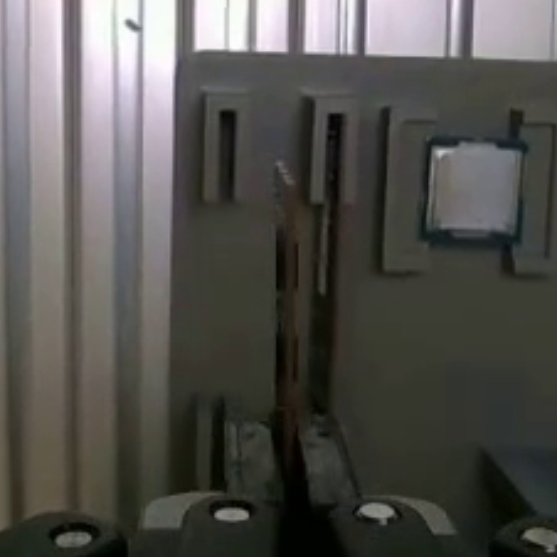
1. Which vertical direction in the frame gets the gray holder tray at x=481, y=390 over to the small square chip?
up
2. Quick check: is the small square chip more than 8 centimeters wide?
nope
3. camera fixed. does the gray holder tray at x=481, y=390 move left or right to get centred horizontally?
left
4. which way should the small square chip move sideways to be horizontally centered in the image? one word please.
left
